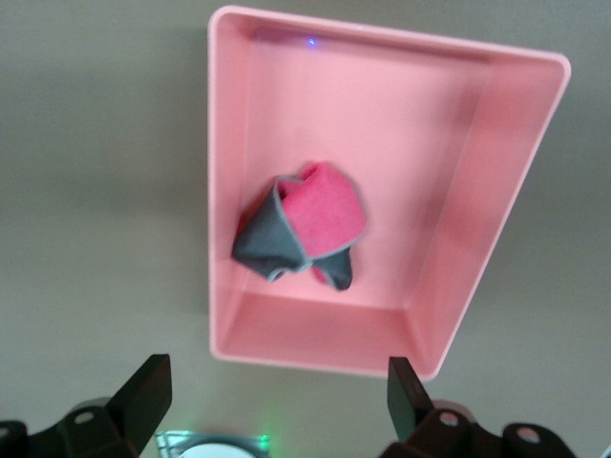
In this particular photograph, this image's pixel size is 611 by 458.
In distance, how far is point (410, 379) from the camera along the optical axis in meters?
0.128

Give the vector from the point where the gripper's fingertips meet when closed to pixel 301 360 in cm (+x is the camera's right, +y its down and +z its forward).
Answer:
(0.4, 7.9, 23.0)

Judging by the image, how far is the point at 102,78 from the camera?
0.348 metres

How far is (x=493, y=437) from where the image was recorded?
104mm

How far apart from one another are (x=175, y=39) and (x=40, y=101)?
15.2 cm

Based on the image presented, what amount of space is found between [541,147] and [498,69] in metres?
0.100

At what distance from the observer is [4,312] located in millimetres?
494

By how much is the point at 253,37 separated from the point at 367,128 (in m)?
0.134

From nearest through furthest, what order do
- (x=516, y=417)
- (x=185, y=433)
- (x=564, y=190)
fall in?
(x=564, y=190), (x=516, y=417), (x=185, y=433)

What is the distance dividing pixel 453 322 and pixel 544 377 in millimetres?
289

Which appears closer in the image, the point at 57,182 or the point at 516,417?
the point at 57,182

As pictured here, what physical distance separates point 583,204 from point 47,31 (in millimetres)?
561

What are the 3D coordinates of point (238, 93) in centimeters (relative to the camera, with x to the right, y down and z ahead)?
(-6.0, -11.8, 31.7)

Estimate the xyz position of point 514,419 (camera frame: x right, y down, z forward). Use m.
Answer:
(0.328, 0.301, 0.582)

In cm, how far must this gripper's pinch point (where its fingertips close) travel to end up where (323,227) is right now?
22.9

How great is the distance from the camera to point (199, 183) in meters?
0.400

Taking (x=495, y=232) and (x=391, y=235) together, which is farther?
(x=391, y=235)

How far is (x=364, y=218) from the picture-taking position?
394mm

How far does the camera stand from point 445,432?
9.8 centimetres

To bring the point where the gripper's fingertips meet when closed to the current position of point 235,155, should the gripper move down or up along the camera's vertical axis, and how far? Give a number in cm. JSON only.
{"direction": "up", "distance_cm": 13.0}

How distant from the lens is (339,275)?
417mm

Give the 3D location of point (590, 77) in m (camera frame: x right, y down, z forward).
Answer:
(0.261, -0.141, 0.338)

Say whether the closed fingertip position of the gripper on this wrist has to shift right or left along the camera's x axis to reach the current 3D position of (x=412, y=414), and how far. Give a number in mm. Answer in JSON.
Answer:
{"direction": "right", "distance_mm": 43}

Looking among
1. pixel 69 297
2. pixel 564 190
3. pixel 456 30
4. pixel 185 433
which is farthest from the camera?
pixel 185 433

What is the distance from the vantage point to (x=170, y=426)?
612mm

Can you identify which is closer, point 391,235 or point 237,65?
point 237,65

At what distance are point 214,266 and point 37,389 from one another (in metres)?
0.468
